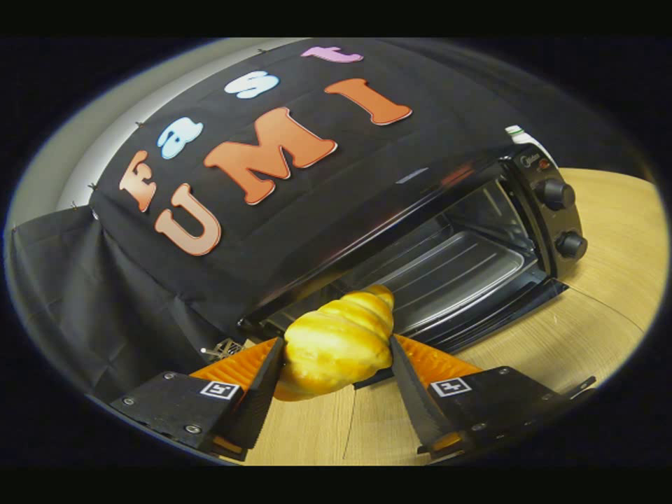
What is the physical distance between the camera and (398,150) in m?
0.719

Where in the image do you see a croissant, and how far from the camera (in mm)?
(337, 346), 121 mm

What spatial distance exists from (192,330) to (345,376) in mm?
1205

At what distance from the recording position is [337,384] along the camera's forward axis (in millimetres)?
115

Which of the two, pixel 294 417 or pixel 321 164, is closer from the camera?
pixel 294 417

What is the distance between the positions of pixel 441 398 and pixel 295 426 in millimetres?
304

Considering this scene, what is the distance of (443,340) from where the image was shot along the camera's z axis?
0.208 metres

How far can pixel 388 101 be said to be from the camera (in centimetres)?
64.2

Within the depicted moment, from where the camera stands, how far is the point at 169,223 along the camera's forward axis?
838 mm

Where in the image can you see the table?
[589,315]

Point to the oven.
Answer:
(463, 238)

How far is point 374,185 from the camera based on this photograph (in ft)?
2.546

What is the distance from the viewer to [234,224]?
2.780ft

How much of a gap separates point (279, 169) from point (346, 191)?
0.851ft

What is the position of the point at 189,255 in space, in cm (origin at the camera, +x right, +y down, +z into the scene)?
(-67.6, 0.9, 90.3)

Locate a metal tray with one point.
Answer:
(456, 269)

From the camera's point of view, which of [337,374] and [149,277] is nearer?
[337,374]

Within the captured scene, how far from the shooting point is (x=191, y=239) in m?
0.872

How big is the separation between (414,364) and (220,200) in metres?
0.917

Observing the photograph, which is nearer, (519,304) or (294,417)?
(519,304)

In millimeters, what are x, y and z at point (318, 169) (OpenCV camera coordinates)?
(-63, -336, 765)
